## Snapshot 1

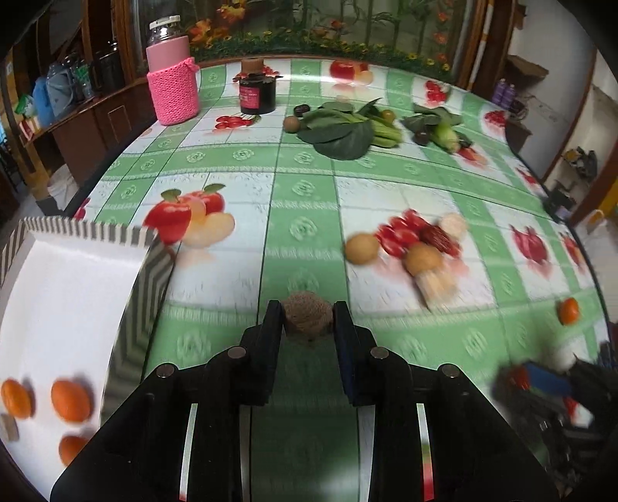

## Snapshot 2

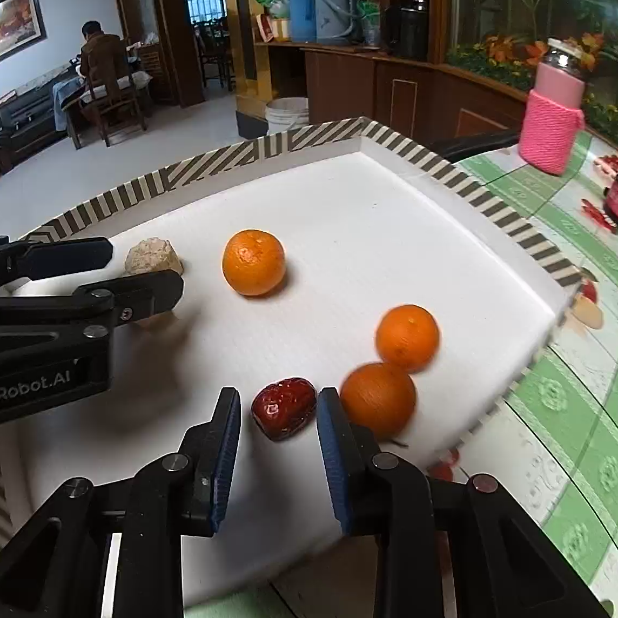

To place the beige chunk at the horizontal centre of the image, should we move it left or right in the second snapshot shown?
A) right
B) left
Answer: A
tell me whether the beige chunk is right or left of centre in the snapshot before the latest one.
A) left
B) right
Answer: B
